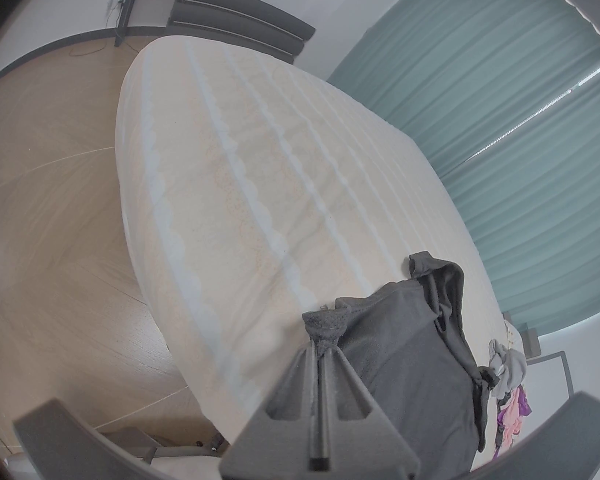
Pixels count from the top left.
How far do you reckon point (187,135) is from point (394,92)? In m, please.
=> Just about 1.953 m.
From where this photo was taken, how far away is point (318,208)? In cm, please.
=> About 20.7 cm.
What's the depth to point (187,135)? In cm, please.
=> I'd say 15.9 cm.
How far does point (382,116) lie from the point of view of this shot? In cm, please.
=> Roughly 150.4 cm from the viewpoint.
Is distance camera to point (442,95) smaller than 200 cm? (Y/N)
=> Y
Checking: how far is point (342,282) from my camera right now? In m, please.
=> Maybe 0.179 m.
